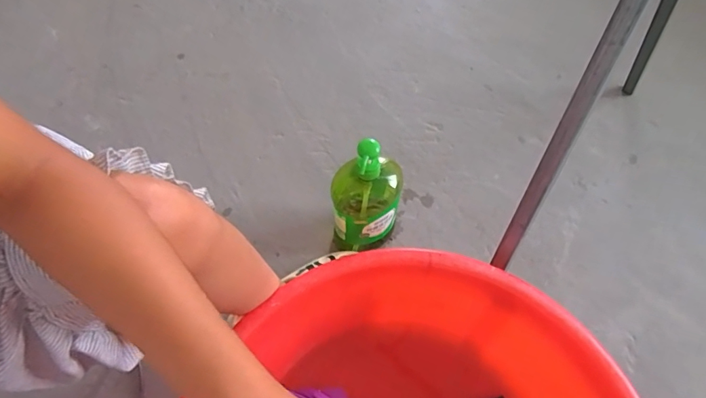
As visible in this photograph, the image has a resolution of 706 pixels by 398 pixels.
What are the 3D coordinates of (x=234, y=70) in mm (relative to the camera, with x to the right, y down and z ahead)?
(-278, -301, 1052)

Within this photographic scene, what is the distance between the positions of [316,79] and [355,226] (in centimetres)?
46.2

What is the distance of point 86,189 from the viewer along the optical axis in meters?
0.269

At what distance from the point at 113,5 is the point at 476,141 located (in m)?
1.017

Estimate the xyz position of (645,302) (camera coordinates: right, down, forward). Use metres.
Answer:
(0.523, 0.184, 0.773)

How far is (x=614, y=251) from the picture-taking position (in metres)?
0.823

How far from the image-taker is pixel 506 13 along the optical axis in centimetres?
115.3

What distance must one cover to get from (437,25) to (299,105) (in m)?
0.423

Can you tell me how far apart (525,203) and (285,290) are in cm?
33.7

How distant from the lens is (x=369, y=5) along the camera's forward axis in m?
1.165

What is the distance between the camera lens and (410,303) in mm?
689

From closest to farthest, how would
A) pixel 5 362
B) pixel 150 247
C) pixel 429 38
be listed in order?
pixel 150 247, pixel 5 362, pixel 429 38

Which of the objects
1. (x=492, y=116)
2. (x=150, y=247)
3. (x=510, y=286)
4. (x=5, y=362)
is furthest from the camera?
(x=492, y=116)

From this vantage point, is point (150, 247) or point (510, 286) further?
point (510, 286)

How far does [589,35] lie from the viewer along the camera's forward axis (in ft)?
3.485

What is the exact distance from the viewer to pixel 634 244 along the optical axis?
0.828 meters

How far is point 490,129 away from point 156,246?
0.834 meters

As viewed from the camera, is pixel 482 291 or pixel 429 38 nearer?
pixel 482 291

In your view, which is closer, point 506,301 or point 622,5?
point 622,5

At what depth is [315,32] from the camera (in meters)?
1.115

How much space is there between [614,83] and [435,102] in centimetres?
41.8

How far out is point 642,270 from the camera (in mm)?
804

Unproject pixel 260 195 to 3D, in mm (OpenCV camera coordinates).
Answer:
(-180, -7, 876)
